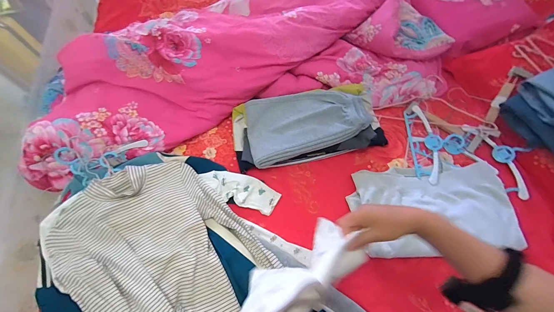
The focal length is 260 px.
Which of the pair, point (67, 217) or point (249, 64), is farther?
point (249, 64)

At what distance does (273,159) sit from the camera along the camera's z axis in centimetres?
77.1

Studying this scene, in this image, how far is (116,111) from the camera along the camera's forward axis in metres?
0.79

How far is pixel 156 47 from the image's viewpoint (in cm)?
83.0

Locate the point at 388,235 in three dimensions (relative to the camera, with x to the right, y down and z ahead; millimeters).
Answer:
(164, 116, 375)

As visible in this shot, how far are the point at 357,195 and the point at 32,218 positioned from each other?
96.8cm

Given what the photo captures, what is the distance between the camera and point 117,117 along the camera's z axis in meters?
0.79

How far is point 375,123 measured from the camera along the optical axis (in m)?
0.87

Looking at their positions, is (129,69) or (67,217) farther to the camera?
(129,69)

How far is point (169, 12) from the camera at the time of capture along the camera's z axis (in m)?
1.17

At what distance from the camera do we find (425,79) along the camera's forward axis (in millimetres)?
924

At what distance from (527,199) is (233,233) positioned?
2.837 ft

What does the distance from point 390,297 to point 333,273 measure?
438 mm

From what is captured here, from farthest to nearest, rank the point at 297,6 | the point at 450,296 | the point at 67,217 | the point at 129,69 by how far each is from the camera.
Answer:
the point at 297,6 → the point at 129,69 → the point at 67,217 → the point at 450,296

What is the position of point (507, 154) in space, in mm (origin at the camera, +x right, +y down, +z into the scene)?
(714, -5, 792)

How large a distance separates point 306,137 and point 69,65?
2.517 ft

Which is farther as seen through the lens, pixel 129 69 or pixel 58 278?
pixel 129 69

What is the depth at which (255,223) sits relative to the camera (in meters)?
0.74

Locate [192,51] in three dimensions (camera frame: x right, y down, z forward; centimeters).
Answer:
(-28.4, -35.3, 86.3)

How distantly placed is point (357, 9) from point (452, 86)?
1.430 ft

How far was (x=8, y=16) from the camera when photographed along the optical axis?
146.7 cm

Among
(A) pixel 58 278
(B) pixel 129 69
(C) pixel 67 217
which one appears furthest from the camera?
(B) pixel 129 69

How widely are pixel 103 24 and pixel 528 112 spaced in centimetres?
163.9
